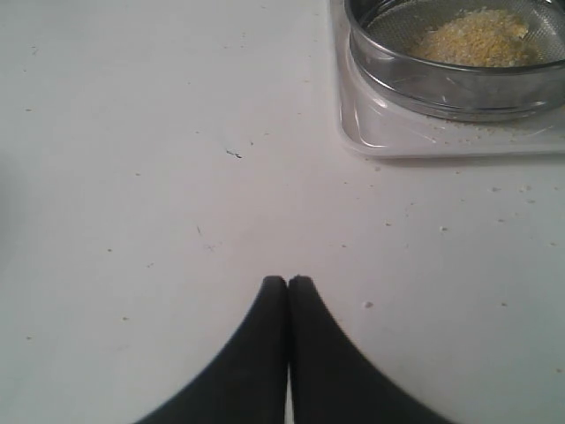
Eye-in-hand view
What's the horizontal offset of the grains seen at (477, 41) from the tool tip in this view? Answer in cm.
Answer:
Close to 15.1 cm right.
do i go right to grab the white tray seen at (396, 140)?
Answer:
Yes
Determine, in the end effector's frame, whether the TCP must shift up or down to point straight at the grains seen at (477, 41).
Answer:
You'd move up.
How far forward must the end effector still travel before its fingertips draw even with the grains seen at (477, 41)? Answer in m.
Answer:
0.261 m along the approach axis.
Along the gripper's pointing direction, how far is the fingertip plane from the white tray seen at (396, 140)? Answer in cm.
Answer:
Around 20.6 cm forward.
